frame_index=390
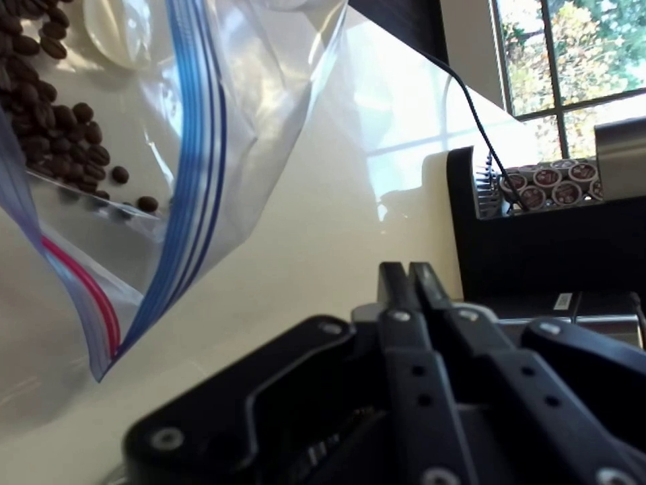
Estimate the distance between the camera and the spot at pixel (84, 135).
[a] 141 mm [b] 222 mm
[b] 222 mm
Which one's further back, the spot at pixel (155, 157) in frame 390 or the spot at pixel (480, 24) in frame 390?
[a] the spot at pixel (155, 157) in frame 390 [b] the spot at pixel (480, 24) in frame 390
[b] the spot at pixel (480, 24) in frame 390
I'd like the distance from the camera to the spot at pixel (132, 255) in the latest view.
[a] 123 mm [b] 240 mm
[b] 240 mm
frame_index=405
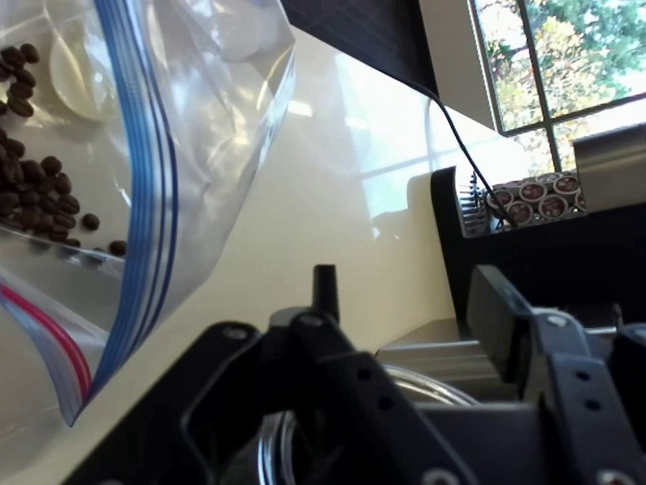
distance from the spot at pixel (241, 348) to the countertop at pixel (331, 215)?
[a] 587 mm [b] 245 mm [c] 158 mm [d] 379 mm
[d] 379 mm
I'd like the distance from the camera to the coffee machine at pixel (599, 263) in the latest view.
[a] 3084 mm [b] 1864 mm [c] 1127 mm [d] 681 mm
[d] 681 mm
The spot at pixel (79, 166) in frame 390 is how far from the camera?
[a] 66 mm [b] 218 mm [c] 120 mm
[b] 218 mm
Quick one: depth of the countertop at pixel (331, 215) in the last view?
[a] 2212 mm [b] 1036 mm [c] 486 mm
[c] 486 mm
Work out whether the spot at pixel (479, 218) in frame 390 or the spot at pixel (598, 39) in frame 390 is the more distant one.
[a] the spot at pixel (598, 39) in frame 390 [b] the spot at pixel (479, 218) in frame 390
[a] the spot at pixel (598, 39) in frame 390
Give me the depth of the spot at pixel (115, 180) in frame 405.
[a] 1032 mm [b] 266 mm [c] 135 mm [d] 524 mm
[b] 266 mm
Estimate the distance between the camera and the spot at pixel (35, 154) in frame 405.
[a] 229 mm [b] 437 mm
[a] 229 mm
